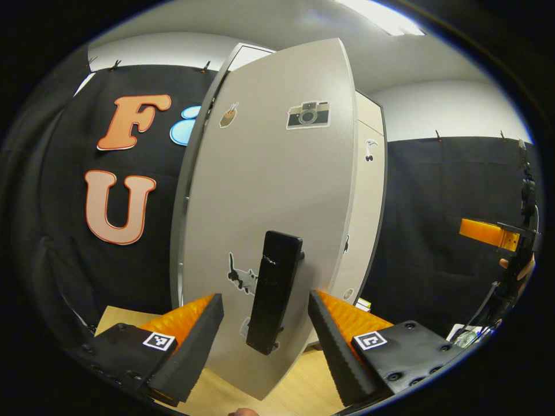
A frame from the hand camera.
Measure how far the spot at pixel <328, 270> and the spot at pixel <405, 247> are from each other. Measure in cm.
109.0 cm
How far from the camera would you say the spot at pixel <393, 239> is (cm)?
97.4 cm
Work out how far the spot at pixel <328, 141> is from the spot at pixel <332, 134>. Measure in cm.
0.8 cm
Along the camera's optical axis, how much farther is the spot at pixel <405, 247> than the spot at pixel <328, 141> (cm)?
75.8 cm
Please report the distance between the lens and the spot at pixel <328, 270>. Measure in cm.
13.7 cm
Between the spot at pixel <314, 173> and the spot at pixel <393, 239>, what's the distance (cm)?
110.1 cm
